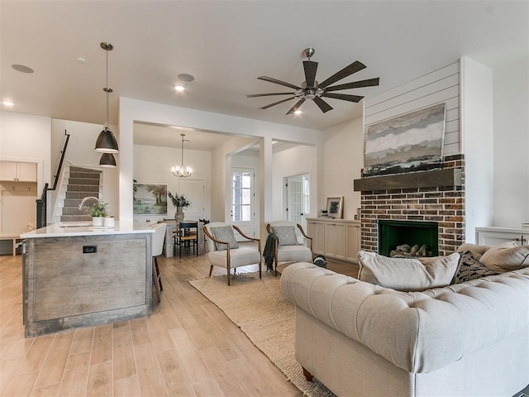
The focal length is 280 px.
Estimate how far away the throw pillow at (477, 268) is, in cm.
173.2
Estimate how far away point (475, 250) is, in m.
2.287
